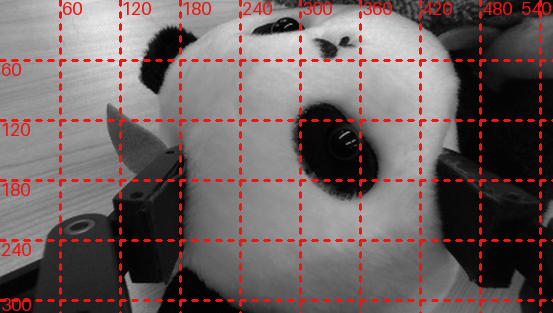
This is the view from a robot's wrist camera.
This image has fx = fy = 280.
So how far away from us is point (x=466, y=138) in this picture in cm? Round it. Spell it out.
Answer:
Ten centimetres.
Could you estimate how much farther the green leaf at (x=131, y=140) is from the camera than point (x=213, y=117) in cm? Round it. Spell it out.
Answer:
Three centimetres.
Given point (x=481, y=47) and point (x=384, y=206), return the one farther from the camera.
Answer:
Point (x=481, y=47).
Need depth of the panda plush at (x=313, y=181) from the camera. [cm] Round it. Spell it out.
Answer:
Eight centimetres.
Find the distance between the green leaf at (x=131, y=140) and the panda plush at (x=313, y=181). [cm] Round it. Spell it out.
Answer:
Eight centimetres.
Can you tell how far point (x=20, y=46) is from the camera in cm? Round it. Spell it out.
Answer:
Eighteen centimetres.
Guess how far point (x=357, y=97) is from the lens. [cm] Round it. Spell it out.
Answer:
Eight centimetres.
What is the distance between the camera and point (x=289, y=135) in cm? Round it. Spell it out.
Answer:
Eight centimetres.
